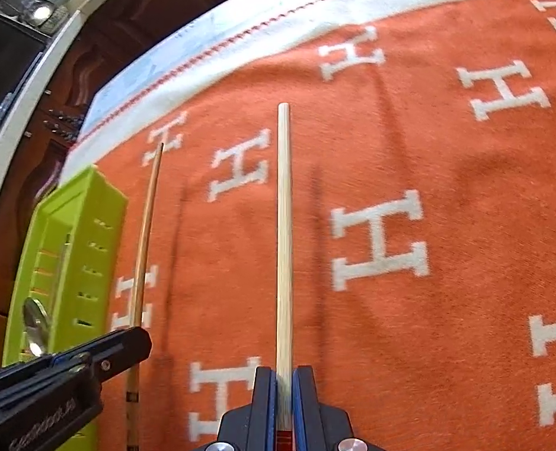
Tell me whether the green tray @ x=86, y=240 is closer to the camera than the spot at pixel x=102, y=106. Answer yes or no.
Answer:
Yes.
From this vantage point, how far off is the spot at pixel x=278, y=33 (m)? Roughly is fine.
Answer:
Approximately 0.30 m.
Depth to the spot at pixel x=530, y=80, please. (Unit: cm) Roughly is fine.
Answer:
Approximately 16 cm.
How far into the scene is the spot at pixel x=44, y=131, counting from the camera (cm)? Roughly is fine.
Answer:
Approximately 59 cm.
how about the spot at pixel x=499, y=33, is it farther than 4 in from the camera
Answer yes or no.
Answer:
Yes.
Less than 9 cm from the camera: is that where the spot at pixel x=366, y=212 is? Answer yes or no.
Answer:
No.
